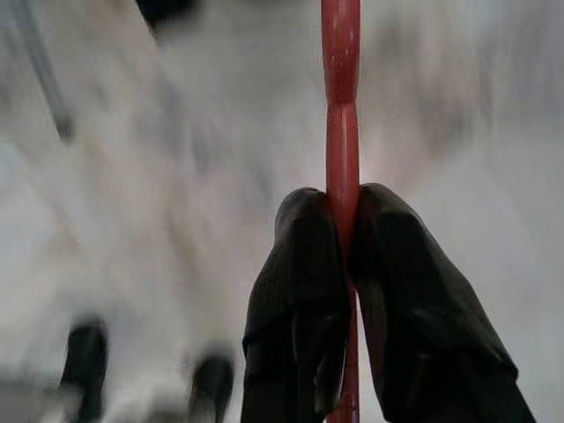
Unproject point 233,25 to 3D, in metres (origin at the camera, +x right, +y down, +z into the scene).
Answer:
(-0.122, -0.430, 0.847)

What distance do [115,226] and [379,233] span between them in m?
0.715

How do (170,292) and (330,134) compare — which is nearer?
(330,134)

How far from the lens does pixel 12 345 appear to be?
2.113 feet

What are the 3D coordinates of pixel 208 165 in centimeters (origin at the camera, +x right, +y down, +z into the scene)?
(-15.5, -8.4, 72.1)

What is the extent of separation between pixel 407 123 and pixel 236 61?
1.333 ft

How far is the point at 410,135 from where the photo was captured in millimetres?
738

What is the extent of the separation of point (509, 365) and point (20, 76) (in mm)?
1042

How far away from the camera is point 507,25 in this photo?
83.6 cm

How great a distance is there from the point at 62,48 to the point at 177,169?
44.2cm

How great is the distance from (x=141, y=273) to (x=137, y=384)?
0.196 meters

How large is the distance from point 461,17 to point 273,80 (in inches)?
18.12

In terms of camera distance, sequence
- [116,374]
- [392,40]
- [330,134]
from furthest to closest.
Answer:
1. [392,40]
2. [116,374]
3. [330,134]

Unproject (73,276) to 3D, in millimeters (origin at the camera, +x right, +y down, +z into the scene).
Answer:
(-402, 132, 672)

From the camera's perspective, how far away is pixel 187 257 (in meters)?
0.680

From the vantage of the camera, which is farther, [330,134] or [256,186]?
[256,186]

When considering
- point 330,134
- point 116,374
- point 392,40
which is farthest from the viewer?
point 392,40

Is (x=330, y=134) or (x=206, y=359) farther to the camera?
(x=206, y=359)

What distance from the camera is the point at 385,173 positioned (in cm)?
71.9

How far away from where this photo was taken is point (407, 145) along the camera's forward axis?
0.733m

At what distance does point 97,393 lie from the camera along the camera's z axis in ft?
2.063

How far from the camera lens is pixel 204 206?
0.700m

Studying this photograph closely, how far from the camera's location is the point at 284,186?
2.335ft
